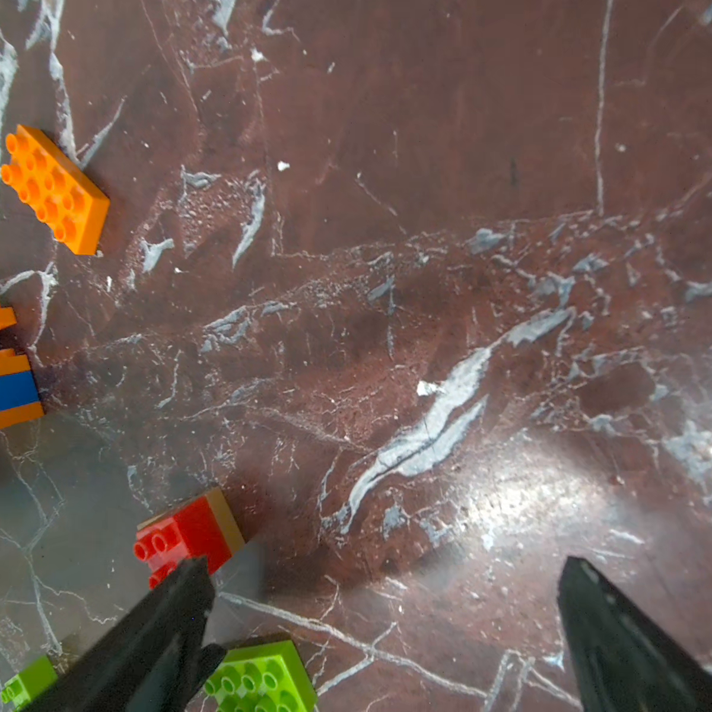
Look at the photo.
**Estimate how much forward motion is left before the fingertips come level with the orange brick at pixel (68, 203). No need to be exact. Write numbers in words.**
Fourteen centimetres.

**In the photo, does the small green brick at pixel (258, 680) appear to the left of the hand?**
Yes.

**Can you see if the orange brick at pixel (68, 203) is left of the fingertips?**
Yes.

**From the wrist camera's point of view, how high or low is the orange brick at pixel (68, 203) relative to the gripper's aim? No need to be exact. Write numbers in words.**
Six centimetres up.

**Where does the small green brick at pixel (258, 680) lie vertically with respect to the gripper's line of approach, according to the wrist camera? No need to be exact. Write numbers in words.**
Fifteen centimetres down.

